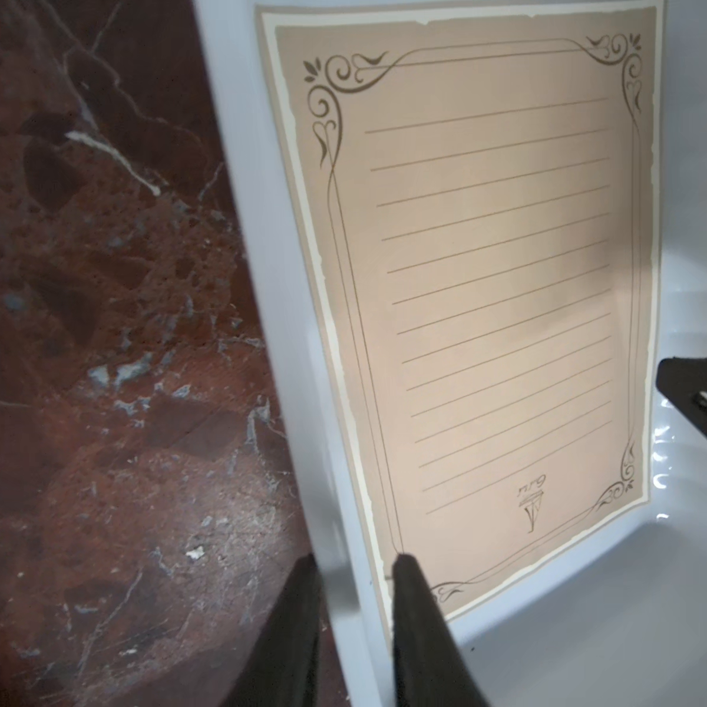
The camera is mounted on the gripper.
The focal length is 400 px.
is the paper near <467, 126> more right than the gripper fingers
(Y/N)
Y.
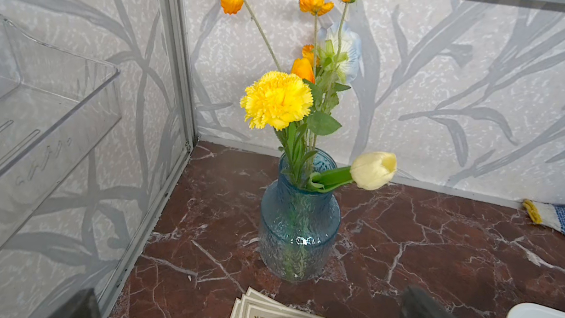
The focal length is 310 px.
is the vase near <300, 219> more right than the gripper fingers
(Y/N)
Y.
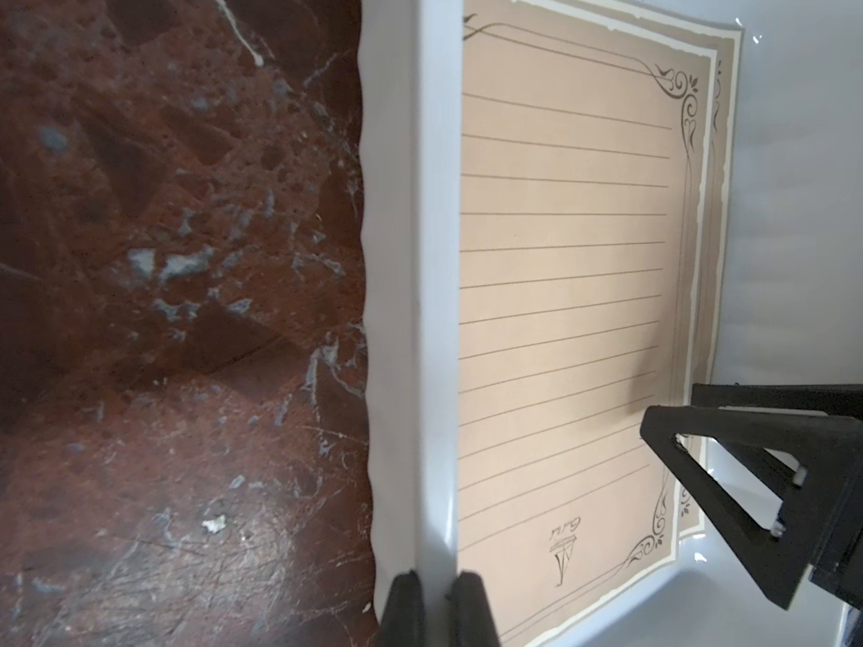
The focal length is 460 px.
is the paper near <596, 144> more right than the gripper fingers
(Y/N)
Y.
